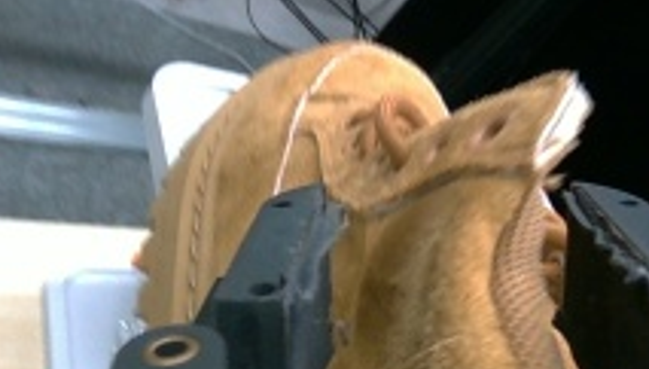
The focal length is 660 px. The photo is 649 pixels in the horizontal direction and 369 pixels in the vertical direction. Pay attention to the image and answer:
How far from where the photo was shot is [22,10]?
1.364 meters

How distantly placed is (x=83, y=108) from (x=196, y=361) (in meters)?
1.319

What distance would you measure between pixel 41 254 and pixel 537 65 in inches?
40.01

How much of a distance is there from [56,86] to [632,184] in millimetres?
1058

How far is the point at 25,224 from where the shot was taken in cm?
40.2

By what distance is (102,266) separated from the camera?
1.332 ft

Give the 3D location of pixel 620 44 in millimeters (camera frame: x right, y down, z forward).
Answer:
(502, -239, 1077)

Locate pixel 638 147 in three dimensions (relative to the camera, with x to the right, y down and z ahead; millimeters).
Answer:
(529, -62, 1065)

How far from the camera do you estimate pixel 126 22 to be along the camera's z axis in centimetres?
149.7

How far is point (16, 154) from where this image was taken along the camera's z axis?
1179 mm

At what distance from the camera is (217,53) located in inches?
62.87

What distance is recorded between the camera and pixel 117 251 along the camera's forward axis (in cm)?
41.7

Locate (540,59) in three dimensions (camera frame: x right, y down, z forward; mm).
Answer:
(403, -233, 1197)

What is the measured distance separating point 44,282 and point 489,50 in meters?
1.002

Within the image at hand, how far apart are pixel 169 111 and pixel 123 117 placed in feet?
3.661

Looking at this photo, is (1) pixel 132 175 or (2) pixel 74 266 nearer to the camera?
(2) pixel 74 266

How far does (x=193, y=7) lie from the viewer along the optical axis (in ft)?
5.411

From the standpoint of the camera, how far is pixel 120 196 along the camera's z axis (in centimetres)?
123.2

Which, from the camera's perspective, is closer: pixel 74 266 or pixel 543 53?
pixel 74 266

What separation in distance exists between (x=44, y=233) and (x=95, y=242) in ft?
0.094
